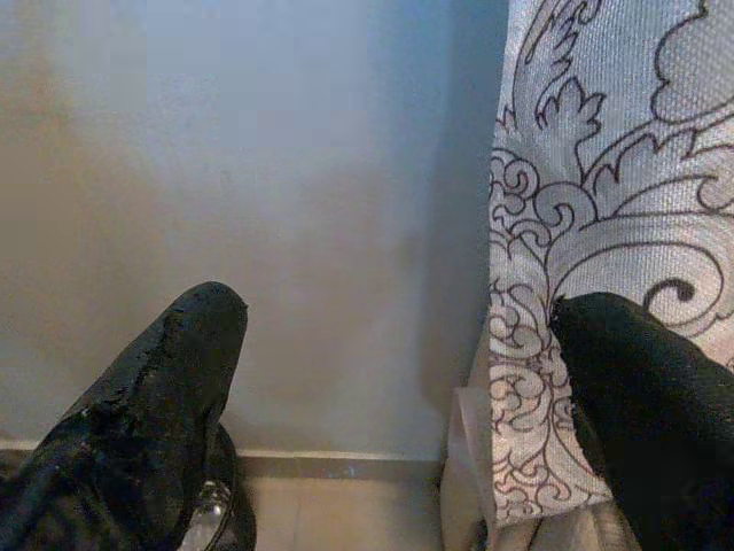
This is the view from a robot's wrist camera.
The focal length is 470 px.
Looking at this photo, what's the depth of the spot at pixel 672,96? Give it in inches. 6.2
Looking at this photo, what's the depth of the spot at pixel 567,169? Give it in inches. 7.5
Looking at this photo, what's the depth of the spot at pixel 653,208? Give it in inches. 6.8
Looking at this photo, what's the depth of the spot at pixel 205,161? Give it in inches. 15.4
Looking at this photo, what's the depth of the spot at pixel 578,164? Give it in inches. 7.3
